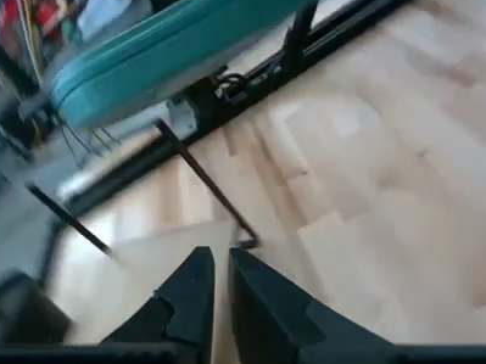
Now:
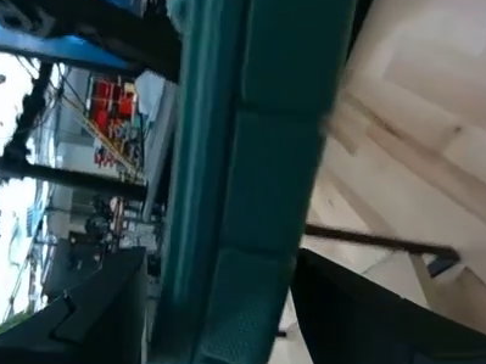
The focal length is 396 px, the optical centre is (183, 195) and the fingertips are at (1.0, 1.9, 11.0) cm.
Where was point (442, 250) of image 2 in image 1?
[253, 235]
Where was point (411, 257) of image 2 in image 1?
[235, 226]
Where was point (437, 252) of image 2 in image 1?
[251, 235]
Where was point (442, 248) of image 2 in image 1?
[254, 233]
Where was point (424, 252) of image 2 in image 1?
[244, 229]
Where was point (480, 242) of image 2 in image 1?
[275, 240]
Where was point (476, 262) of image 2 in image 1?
[267, 250]
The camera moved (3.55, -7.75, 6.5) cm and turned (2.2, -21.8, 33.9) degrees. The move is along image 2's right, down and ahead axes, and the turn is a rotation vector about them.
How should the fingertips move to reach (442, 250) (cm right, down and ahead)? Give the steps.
Match in image 1: (253, 235)
Lens distortion: small
Without the rotation = (253, 235) rotated by (-2.2, 21.8, -33.9) degrees = (437, 155)
Disparity in y = 155 - 250 = -95 px
Pixels from centre = 155 - 195 = -40 px
Depth = (focal length * move down - pixels from centre * move ahead) / disparity = (396 * (-7.75) - (-40) * 6.5) / (-95) = (-3069 - (-260)) / (-95) = -2809 / (-95) = 29.6 cm
Right of the camera ≈ 19.6 cm
Down from the camera ≈ 4.2 cm
From the fingertips = (right, down, depth) - fingertips = (19.6, 4.2, 29.6) - (1.0, 1.9, 11.0) = (18.6, 2.3, 18.6) cm
Would closing now pinch that exact spot? no
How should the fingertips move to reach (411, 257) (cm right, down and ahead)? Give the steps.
Match in image 1: (235, 226)
Lens distortion: small
Without the rotation = (235, 226) rotated by (-2.2, 21.8, -33.9) degrees = (411, 159)
Disparity in y = 159 - 257 = -98 px
Pixels from centre = 159 - 195 = -36 px
Depth = (focal length * move down - pixels from centre * move ahead) / disparity = (396 * (-7.75) - (-36) * 6.5) / (-98) = (-3069 - (-234)) / (-98) = -2835 / (-98) = 28.9 cm
Right of the camera = (x - centre x) * depth / focal length = (411 - 183) * 28.9 / 396 = 16.6 cm
Down from the camera = (y - centre y) * depth / focal length = (257 - 195) * 28.9 / 396 = 4.5 cm
From the fingertips = (right, down, depth) - fingertips = (16.6, 4.5, 28.9) - (1.0, 1.9, 11.0) = (15.6, 2.6, 17.9) cm
Would closing now pinch that exact spot? no
